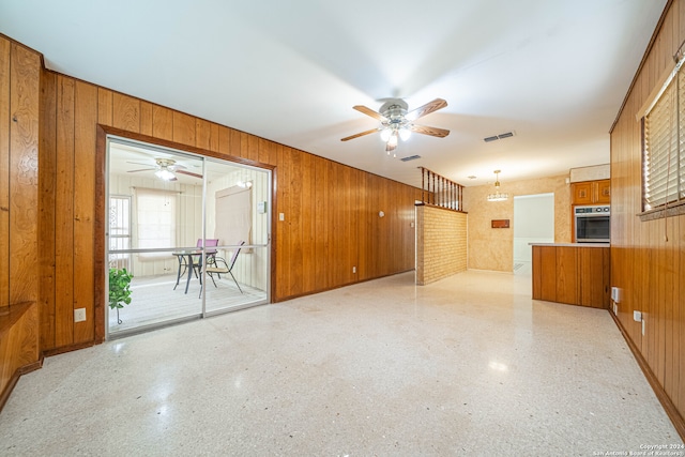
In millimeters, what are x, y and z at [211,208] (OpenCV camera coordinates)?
(-1786, -277, 3500)

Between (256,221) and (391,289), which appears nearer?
(256,221)

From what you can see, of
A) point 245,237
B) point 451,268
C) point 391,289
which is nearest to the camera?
point 245,237

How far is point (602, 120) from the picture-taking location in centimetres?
318

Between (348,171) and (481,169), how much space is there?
2899 mm

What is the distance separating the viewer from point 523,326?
9.56ft

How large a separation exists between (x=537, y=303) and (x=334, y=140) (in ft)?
13.0

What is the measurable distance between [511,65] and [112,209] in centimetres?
405

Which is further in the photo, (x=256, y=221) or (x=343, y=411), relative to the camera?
(x=256, y=221)

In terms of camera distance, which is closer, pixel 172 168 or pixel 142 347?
pixel 142 347

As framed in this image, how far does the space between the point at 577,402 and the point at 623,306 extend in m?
1.89

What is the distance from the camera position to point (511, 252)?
6.78 metres

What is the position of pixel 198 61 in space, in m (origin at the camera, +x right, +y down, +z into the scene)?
(-1.22, -1.41, 2.17)

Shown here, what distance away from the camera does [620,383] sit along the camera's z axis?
1828mm

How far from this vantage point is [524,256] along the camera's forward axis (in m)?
6.59

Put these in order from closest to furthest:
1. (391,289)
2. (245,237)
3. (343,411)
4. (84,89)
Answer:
(343,411)
(84,89)
(245,237)
(391,289)

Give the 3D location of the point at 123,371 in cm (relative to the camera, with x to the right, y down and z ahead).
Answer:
(-174, 114, 204)

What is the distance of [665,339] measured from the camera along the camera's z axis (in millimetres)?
1643

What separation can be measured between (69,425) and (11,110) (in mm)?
2293

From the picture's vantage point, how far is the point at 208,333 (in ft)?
9.25

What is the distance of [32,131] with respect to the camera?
2.07 m

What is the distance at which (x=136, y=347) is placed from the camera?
2461mm

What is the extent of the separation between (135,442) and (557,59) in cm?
384
